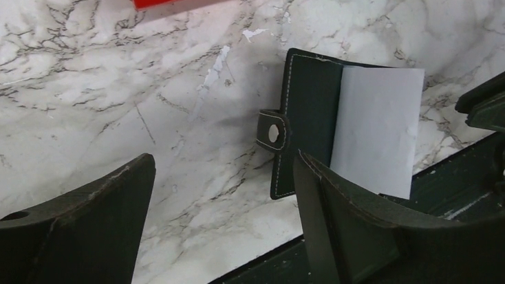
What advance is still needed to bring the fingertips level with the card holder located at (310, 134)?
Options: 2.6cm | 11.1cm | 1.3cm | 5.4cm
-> 5.4cm
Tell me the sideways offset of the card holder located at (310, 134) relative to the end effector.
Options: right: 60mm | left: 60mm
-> right: 60mm
